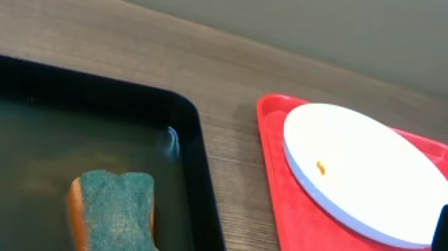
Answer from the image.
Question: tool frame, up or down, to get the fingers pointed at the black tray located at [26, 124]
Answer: Down.

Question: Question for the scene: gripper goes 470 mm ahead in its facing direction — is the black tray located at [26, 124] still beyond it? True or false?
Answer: False.

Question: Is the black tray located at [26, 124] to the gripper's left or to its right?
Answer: Left.

